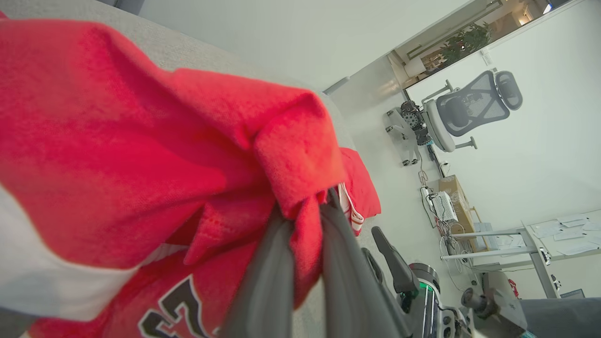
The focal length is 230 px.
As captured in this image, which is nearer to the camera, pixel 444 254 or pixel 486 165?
pixel 444 254

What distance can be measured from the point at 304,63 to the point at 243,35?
0.934ft

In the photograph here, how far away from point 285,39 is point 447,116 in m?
1.993

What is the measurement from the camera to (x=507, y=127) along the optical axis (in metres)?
2.805

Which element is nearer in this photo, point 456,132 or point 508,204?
point 456,132

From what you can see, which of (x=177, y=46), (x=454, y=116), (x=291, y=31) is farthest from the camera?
(x=454, y=116)

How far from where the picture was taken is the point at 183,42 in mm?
275

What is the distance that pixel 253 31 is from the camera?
661 millimetres

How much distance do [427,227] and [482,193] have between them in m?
1.561

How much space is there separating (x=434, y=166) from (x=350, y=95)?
2.112 m

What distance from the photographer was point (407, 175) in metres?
2.210

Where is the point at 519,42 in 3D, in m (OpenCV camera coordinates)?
(2.795, -1.522, 2.744)

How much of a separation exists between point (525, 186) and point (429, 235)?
180.0cm

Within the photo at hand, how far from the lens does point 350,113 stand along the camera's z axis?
5.545 ft

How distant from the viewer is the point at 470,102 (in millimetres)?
2046

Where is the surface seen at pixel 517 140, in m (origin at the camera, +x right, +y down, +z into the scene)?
(2.728, -0.262, 2.758)

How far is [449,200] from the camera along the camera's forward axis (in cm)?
232.5

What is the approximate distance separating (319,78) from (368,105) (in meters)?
1.208

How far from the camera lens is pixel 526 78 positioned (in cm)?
270.8

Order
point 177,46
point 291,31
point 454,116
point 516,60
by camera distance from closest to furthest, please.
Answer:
point 177,46
point 291,31
point 454,116
point 516,60

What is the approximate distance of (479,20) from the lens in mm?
3343

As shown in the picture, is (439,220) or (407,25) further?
(439,220)

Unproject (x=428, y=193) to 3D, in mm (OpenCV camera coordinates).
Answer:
(1347, 331, 2363)
